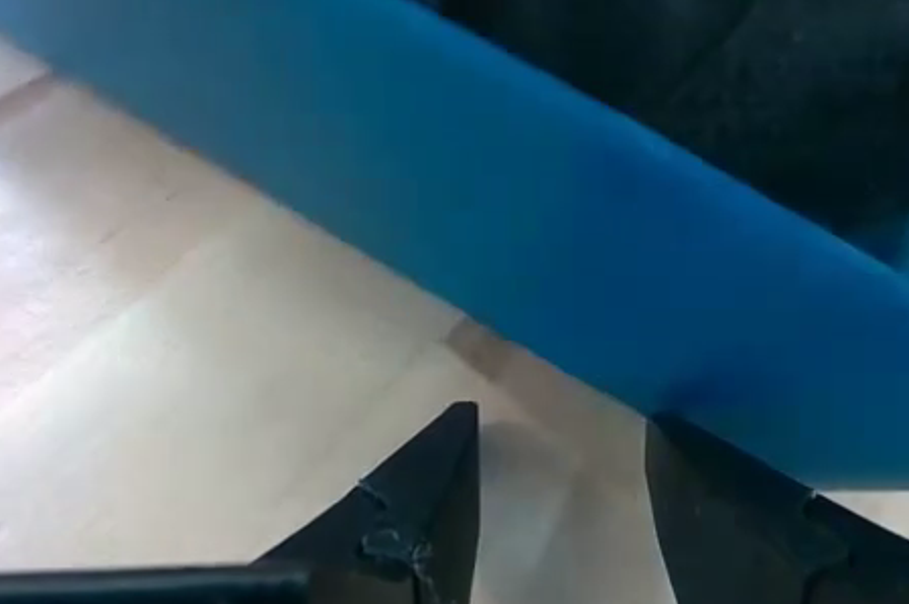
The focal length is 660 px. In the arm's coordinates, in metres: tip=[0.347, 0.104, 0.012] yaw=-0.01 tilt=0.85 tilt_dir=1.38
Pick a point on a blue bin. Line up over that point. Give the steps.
Blue bin: pixel (496, 185)
Going straight down, the gripper lands at: (573, 437)
Gap right in the image ~ -0.021 m
Gap up in the image ~ 0.016 m
Image right, in the arm's axes = (cos(yaw), sin(yaw)) = (cos(-0.01), sin(-0.01)) = (1.000, -0.010)
Image up, in the arm's axes = (-sin(yaw), cos(yaw)) = (0.010, 1.000)
Move = gap right * image right + gap up * image up = -0.021 * (1.000, -0.010) + 0.016 * (0.010, 1.000) = (-0.021, 0.016) m
New position = tip + move = (0.347, 0.104) + (-0.021, 0.016) = (0.326, 0.120) m
Length of the move = sqrt((-0.021)**2 + 0.016**2) = 0.026 m
Lined up before the move (within 0.02 m)? 0.026 >= 0.02, so no
